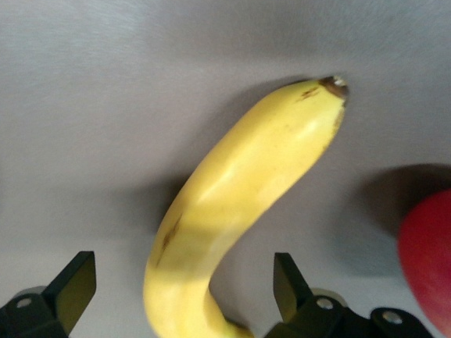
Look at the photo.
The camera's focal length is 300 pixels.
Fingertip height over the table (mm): 27
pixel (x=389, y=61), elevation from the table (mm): 0
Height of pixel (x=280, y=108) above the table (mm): 28
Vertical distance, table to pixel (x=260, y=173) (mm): 36
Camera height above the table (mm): 153
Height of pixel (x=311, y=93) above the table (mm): 26
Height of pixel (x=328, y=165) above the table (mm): 0
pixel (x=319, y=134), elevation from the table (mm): 33
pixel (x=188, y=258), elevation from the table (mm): 39
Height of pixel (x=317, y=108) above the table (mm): 30
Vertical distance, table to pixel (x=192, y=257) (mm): 38
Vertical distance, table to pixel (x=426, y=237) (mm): 38
